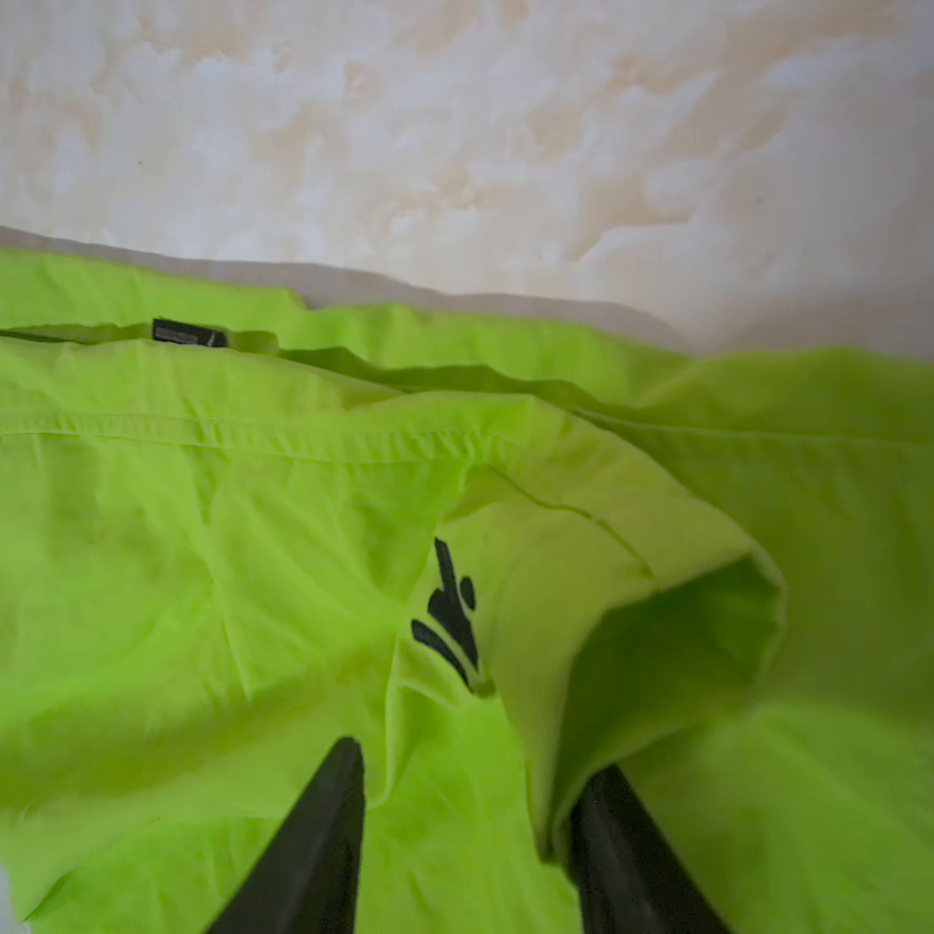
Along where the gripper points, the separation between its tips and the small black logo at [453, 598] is 2.8 centimetres.
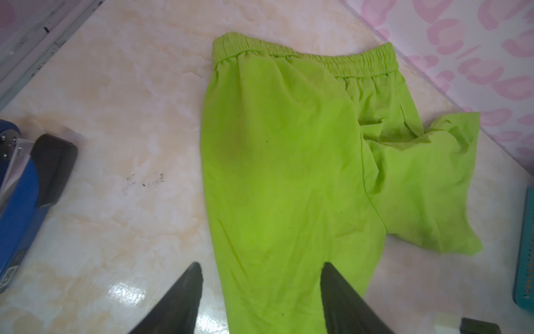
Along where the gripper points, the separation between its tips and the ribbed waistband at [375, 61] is 32.7 centimetres.
